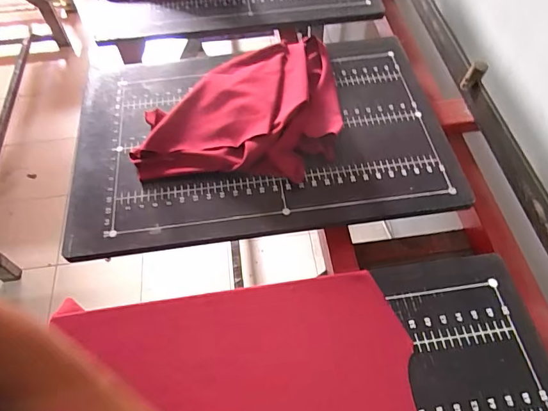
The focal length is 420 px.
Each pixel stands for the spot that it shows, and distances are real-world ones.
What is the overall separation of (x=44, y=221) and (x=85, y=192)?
1325 mm

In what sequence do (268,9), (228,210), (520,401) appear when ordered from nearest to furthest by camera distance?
1. (520,401)
2. (228,210)
3. (268,9)

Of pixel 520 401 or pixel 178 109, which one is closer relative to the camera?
pixel 520 401

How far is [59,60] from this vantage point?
8.267 feet

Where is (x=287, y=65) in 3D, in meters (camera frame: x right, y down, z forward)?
(0.025, -0.256, 0.774)

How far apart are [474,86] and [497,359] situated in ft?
1.473

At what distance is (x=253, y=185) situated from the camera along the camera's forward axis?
2.134 ft

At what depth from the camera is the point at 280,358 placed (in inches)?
19.95

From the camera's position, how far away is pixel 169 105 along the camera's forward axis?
2.495 feet

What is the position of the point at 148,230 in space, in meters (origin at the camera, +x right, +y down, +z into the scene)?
(-0.181, 0.036, 0.610)

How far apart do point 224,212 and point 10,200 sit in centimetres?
157.5

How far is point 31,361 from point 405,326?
1.334 ft

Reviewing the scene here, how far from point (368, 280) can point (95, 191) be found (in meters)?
0.424

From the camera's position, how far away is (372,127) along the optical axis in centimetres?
72.7

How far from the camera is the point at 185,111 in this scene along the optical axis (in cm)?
72.9

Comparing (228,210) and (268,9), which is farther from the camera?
(268,9)

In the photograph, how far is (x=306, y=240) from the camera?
62.76 inches

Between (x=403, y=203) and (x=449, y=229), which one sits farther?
(x=449, y=229)

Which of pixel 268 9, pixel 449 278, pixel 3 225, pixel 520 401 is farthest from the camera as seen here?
pixel 3 225

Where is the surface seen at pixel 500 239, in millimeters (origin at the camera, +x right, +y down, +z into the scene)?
(374, 55, 698)

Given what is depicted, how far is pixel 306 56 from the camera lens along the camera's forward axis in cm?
80.5

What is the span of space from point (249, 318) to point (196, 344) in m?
0.072

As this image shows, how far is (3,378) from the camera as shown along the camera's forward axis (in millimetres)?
315
